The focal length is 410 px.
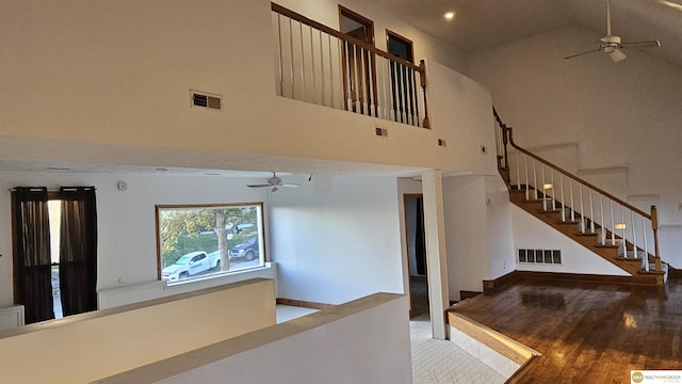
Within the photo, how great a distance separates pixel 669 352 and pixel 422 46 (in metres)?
5.96

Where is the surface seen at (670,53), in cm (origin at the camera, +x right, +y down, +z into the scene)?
(520, -218, 650)

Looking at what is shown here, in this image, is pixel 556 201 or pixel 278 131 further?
pixel 556 201

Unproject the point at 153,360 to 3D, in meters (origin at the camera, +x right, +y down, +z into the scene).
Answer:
(-1.64, 1.47, 3.62)

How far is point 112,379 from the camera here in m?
1.78

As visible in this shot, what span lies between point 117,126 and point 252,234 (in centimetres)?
599

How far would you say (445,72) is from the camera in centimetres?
605

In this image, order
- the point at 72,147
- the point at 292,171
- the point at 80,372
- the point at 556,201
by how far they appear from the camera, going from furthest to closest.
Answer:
the point at 556,201
the point at 292,171
the point at 80,372
the point at 72,147

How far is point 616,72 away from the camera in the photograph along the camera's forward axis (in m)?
7.64

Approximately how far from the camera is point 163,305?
369cm

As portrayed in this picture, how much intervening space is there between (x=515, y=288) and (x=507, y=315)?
68.2 inches

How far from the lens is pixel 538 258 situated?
25.0 ft

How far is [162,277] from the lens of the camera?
6.80 metres

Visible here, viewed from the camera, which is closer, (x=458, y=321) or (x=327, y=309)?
(x=327, y=309)

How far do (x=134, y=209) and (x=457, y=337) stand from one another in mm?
5123

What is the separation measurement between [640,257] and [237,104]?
6939 mm

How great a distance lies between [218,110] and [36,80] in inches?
43.5

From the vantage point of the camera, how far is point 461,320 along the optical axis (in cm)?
511

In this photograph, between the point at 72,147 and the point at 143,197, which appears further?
the point at 143,197

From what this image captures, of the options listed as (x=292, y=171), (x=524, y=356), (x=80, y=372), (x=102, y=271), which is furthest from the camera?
(x=102, y=271)

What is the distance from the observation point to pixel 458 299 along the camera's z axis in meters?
7.12

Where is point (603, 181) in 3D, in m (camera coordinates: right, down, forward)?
(4.96, -0.19, 7.78)

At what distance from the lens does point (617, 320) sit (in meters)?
4.80
